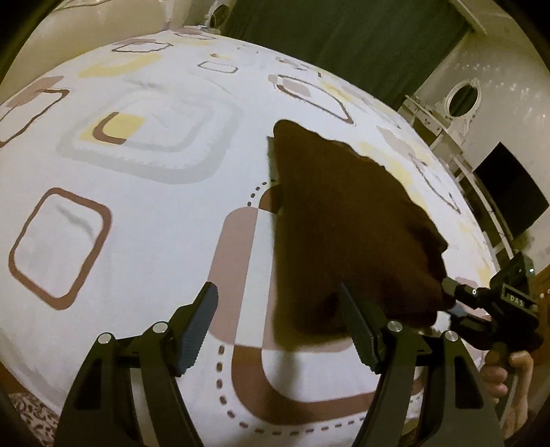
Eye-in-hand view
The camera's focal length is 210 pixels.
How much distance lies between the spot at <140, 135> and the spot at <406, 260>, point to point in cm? 31.5
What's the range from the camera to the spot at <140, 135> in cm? 19.3
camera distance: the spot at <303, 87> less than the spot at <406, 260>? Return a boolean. false
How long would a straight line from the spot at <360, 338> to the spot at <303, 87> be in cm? 65.9
